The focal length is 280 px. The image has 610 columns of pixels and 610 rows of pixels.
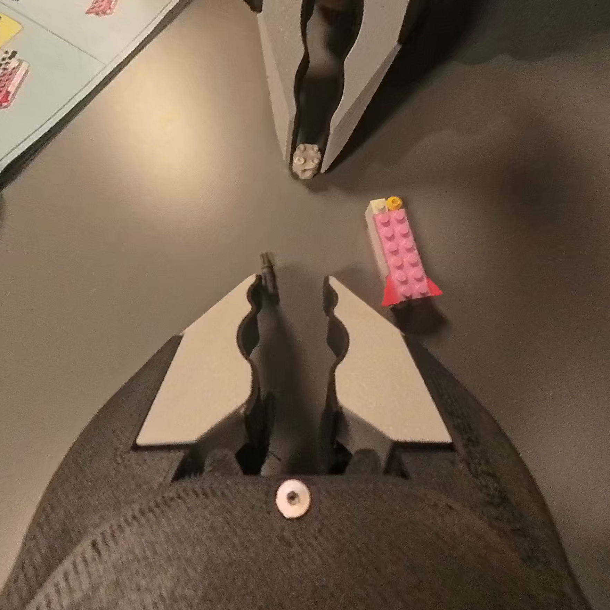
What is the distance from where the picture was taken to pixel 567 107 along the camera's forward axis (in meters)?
0.186

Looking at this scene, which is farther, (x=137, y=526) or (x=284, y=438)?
(x=284, y=438)

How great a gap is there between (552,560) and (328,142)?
17.1 centimetres

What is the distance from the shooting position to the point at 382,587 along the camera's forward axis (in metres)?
0.041

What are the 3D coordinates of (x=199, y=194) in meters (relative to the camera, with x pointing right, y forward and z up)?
(-0.062, 0.164, 0.066)

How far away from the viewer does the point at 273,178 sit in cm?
16.8

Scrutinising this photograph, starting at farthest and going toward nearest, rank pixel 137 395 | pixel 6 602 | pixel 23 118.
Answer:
pixel 23 118 > pixel 137 395 > pixel 6 602

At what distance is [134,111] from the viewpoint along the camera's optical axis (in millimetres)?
175

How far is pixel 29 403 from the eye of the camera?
0.444ft

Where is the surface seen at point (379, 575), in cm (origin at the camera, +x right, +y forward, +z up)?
(1.1, 4.2, -4.0)

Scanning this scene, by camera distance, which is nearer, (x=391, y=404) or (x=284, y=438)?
(x=391, y=404)

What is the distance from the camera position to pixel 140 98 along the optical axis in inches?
6.97

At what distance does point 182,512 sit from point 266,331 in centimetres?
10.3

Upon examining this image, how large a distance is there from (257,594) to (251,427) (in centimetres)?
3.5

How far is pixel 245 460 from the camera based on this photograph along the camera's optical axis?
0.134 m

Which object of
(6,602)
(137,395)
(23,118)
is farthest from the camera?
(23,118)

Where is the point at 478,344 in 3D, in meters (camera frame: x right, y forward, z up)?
(0.091, 0.151, -0.021)

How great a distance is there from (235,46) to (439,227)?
0.593 ft

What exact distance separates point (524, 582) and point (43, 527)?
0.079 m

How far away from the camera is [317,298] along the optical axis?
6.04 inches

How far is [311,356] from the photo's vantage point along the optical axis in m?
0.146

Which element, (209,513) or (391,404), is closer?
(209,513)

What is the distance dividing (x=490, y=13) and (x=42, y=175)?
31.5cm
